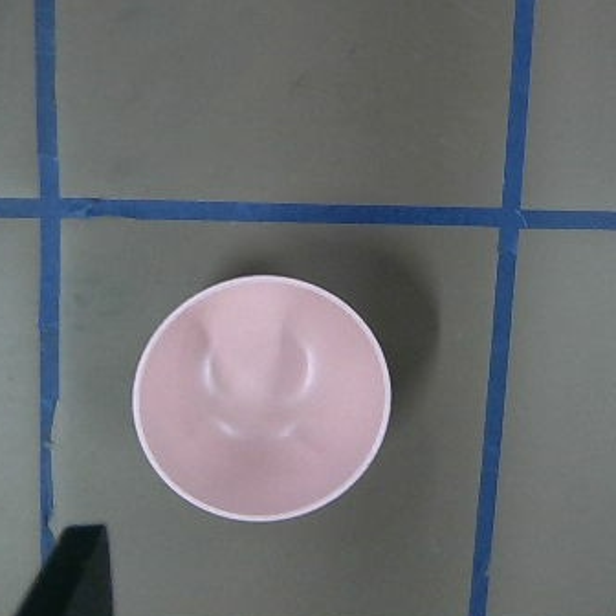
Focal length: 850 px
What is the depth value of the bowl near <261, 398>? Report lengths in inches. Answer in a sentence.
The bowl near <261, 398> lies at roughly 17.3 in from the camera.
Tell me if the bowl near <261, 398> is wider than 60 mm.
Yep
